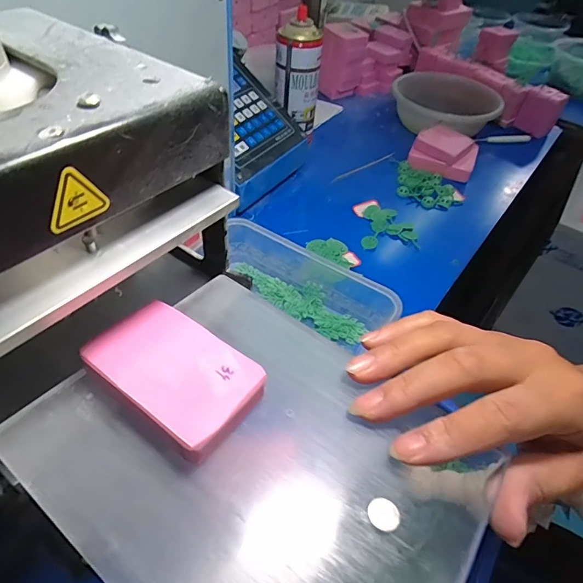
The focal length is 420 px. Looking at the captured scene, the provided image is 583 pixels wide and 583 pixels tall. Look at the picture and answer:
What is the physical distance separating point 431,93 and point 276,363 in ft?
2.54

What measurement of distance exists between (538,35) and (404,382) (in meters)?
1.17

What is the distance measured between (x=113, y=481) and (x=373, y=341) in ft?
0.45

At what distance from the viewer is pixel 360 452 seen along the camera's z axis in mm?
176

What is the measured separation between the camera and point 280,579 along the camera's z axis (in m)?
0.14

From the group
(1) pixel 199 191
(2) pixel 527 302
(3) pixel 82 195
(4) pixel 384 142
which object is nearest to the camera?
(3) pixel 82 195

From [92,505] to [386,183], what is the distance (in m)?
0.56

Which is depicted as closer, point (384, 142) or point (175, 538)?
point (175, 538)

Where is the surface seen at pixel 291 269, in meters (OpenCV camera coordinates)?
(0.000, -0.023, 0.459)

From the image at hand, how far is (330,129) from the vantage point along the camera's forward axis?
72.4 cm

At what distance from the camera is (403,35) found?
0.84 m

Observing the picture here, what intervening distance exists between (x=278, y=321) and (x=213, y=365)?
0.172 feet

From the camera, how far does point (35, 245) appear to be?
13.6cm

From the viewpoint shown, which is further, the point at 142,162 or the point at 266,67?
the point at 266,67

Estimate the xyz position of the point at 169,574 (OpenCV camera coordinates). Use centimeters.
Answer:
(-4.0, 9.3, 13.9)

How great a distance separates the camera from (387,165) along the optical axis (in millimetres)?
660

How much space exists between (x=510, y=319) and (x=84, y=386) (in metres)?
1.03

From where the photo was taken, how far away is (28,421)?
173mm

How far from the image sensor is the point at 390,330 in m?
0.23

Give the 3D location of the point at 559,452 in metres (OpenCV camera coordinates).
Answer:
(0.120, 0.073, 0.191)

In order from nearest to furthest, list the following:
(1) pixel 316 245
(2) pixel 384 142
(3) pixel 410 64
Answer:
(1) pixel 316 245, (2) pixel 384 142, (3) pixel 410 64

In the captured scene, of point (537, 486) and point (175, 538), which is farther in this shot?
point (537, 486)

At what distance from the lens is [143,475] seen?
0.537 feet
